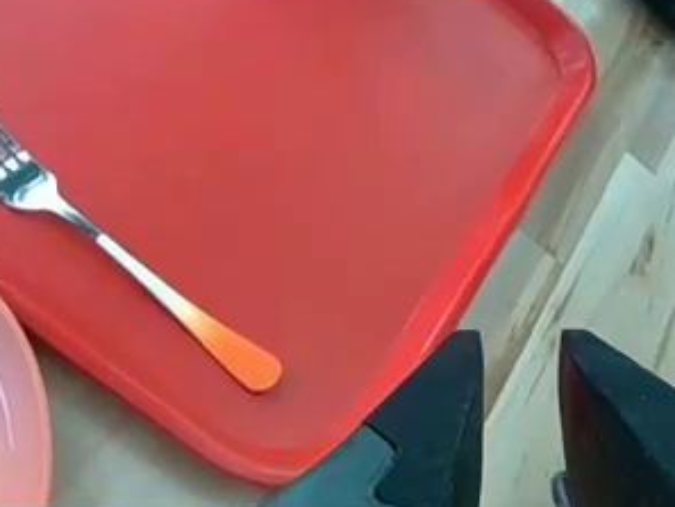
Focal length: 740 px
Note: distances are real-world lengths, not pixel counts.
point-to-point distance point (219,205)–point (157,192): 1.3in
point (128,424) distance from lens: 14.0in
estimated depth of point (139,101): 17.0in
